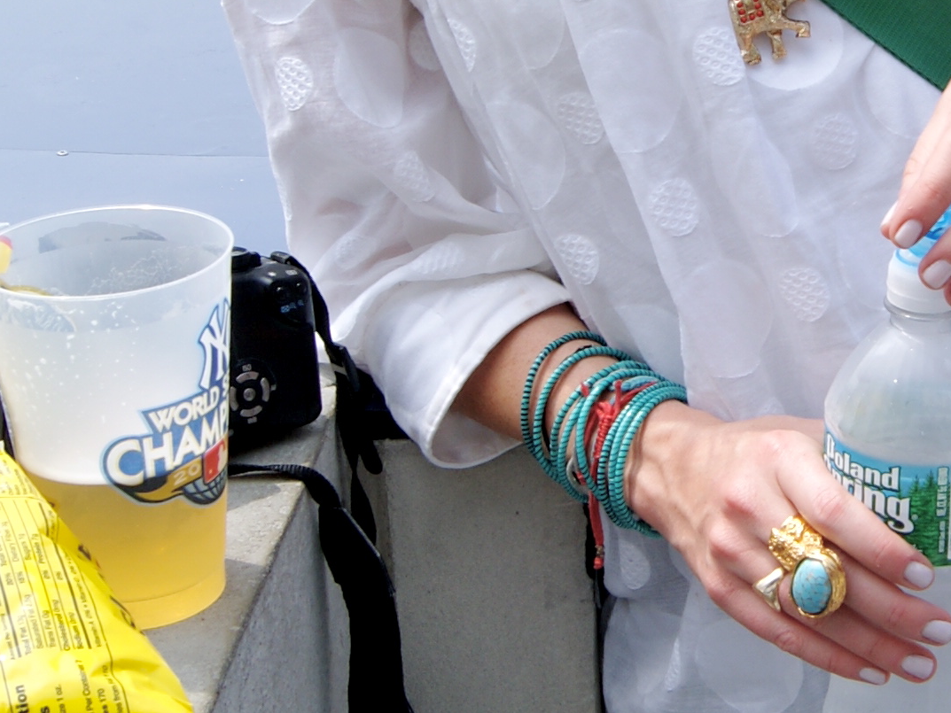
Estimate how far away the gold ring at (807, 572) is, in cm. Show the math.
Edge pixels: (801, 517), (801, 619)
Real size ~ 3.6 cm
Size in the image = 619 - 517 = 102 px
Focal length ~ 2580 px
Depth = focal length * real size / size in the image = 2580 * 3.6 / 102 = 91.1 cm
